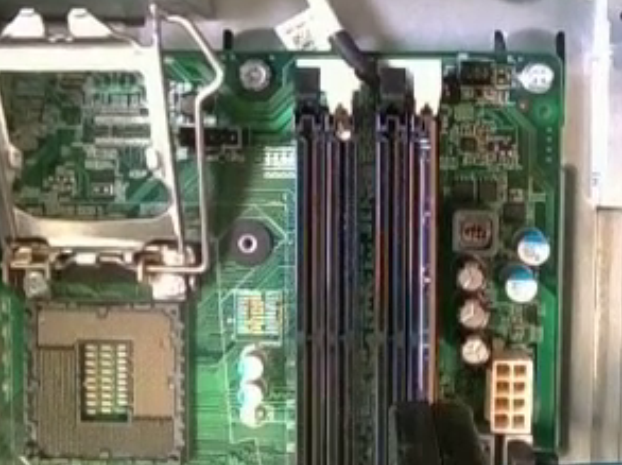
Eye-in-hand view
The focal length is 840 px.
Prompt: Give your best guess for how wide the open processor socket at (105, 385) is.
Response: roughly 38 millimeters

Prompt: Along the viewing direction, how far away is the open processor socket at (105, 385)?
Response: roughly 220 millimeters

